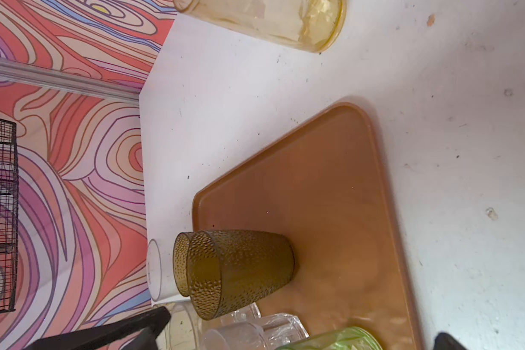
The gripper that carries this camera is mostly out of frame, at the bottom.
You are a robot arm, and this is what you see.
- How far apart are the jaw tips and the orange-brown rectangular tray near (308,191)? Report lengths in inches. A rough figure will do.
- The gap is 8 inches.
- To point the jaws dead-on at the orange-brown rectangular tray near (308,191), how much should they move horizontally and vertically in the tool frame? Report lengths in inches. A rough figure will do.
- Move 1 inch right and 2 inches down.
